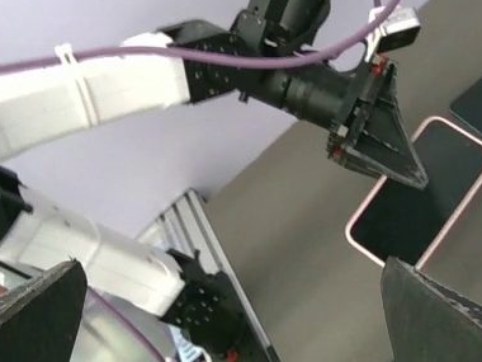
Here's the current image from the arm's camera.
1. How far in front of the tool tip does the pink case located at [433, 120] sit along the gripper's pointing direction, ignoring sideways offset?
31.8 centimetres
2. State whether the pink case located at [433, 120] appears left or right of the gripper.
right
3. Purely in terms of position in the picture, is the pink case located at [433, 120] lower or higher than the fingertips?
higher
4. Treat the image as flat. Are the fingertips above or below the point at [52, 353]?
above
